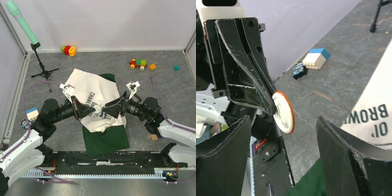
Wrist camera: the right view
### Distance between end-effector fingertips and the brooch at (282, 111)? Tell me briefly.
It measures 0.7 inches.

